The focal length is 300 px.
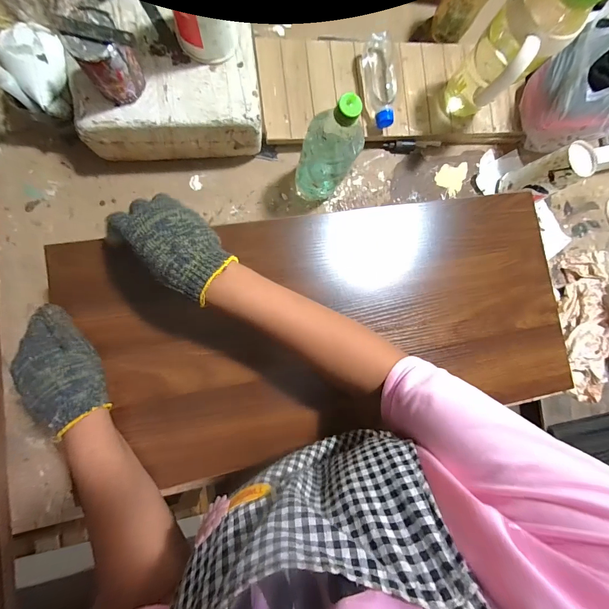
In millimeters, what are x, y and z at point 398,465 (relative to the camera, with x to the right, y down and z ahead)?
(75, 129, 237)

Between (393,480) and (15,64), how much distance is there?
2.137 ft

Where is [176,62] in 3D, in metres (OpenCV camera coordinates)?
(-0.183, -0.347, 0.425)

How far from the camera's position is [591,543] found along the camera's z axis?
15.2 cm

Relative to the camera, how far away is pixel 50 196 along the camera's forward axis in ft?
1.553

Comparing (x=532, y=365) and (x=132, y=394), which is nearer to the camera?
(x=132, y=394)

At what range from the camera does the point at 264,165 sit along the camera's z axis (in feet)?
1.771

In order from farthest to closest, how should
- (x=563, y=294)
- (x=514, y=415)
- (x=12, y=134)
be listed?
(x=563, y=294), (x=12, y=134), (x=514, y=415)

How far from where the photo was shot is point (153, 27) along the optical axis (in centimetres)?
41.9

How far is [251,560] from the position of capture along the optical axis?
0.183 m

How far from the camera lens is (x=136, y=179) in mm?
506

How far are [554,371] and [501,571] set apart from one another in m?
0.411

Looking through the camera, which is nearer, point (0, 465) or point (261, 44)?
point (0, 465)

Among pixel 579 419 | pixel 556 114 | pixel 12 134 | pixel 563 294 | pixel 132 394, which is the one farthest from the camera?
pixel 579 419

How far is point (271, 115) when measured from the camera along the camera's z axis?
1.674ft

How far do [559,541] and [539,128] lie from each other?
673 millimetres

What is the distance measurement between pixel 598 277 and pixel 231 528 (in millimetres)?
781

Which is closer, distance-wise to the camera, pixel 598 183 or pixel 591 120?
pixel 591 120

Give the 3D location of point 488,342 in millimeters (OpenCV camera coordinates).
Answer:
(276, 57, 443)

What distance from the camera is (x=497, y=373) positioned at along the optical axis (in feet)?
1.429

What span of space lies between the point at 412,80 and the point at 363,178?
0.662 ft

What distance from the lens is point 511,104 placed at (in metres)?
0.600

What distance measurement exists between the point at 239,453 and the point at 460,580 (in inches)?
11.67
